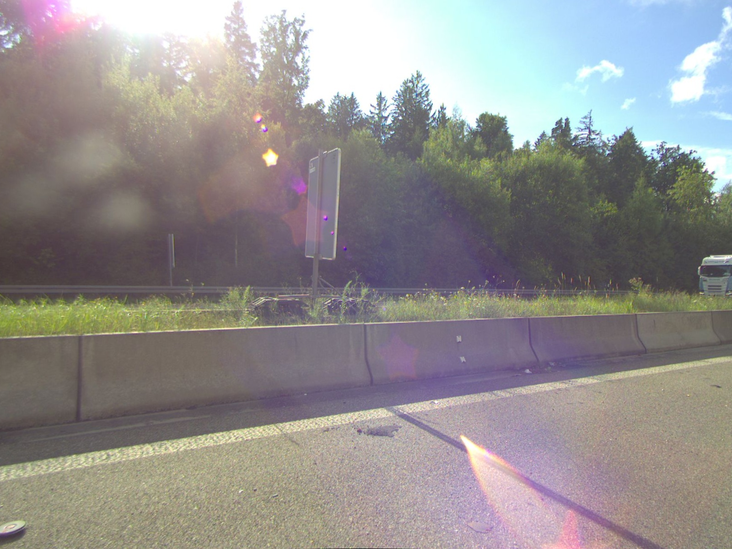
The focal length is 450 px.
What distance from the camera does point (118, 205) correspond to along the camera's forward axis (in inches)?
919

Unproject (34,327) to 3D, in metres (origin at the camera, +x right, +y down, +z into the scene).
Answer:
(-3.56, 0.55, 4.84)

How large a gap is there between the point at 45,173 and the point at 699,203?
214 ft

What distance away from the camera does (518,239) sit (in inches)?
1598

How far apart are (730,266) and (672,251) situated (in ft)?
43.3

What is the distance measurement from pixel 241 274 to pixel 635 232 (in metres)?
44.5

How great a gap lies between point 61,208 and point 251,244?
10483mm

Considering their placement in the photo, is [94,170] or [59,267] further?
[59,267]

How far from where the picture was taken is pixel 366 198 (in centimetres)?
3024

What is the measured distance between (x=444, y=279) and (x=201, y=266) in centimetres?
1811

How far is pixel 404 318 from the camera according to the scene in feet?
22.8

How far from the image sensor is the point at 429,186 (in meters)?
34.7

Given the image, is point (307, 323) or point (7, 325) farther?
point (307, 323)

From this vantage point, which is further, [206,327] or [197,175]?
[197,175]

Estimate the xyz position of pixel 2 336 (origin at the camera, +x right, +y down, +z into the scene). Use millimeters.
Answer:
(-3609, 596, 4465)

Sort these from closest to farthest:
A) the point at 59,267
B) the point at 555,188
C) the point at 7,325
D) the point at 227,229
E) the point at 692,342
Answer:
the point at 7,325 < the point at 692,342 < the point at 59,267 < the point at 227,229 < the point at 555,188

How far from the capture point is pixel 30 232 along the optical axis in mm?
21548

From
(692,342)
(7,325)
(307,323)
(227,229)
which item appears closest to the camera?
(7,325)

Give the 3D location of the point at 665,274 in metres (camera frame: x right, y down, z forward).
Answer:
(35.33, 0.04, 53.19)

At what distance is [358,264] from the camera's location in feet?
100

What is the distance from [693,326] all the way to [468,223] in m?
26.5

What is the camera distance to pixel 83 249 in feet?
74.4

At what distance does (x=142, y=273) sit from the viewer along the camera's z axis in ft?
81.7
